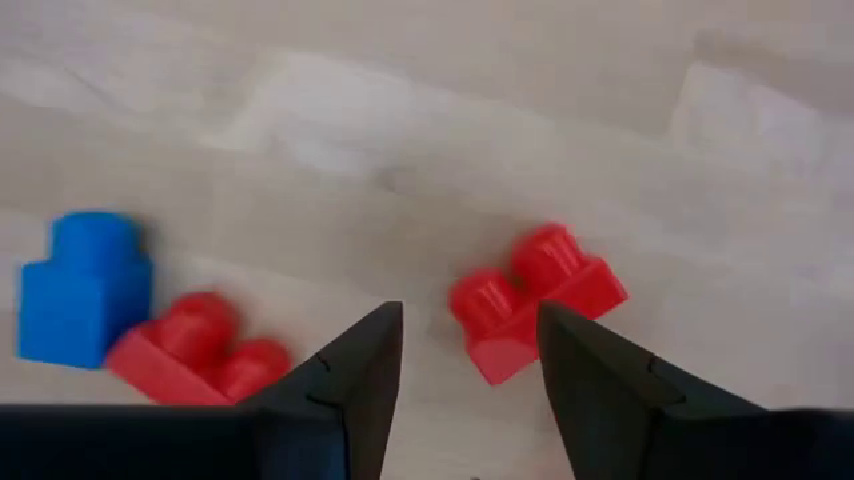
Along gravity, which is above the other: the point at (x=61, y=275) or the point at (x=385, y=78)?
the point at (x=61, y=275)
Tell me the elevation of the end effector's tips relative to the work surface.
87 millimetres
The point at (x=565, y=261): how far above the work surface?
27 millimetres
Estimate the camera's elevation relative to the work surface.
191 millimetres
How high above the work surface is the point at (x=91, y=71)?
0 millimetres
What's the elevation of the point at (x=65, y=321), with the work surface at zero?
33 millimetres
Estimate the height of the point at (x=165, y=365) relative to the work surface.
33 millimetres
